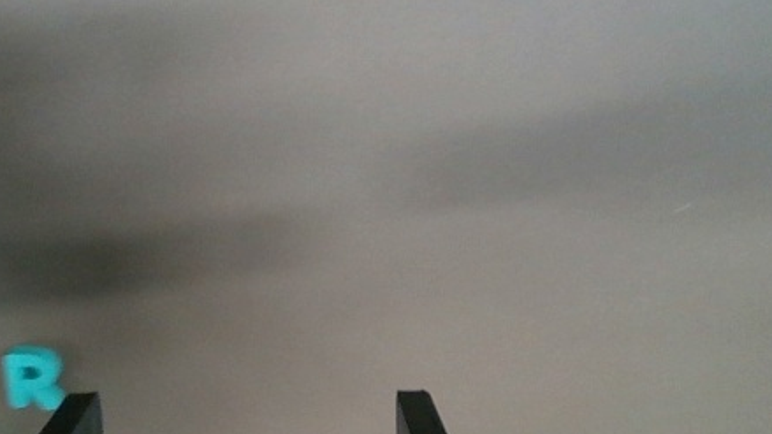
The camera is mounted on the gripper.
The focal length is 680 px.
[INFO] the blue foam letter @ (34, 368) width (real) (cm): 2.6
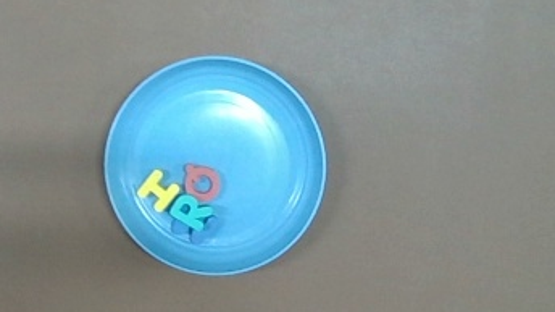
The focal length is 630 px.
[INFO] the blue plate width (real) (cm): 19.7
